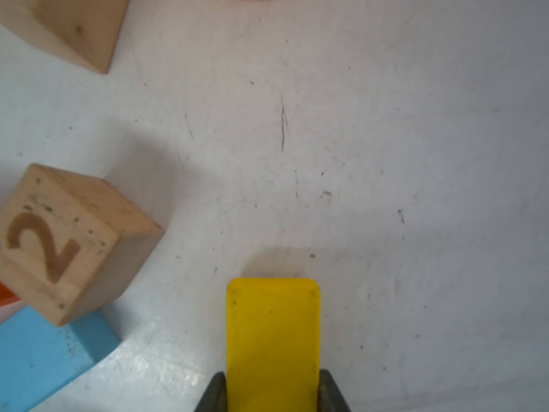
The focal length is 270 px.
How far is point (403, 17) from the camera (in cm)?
9.5
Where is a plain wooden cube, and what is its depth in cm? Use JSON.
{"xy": [69, 241], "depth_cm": 7.1}
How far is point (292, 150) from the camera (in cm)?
9.8
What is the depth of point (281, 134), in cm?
9.7
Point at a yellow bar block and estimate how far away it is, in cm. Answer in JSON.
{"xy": [274, 308], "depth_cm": 8.4}
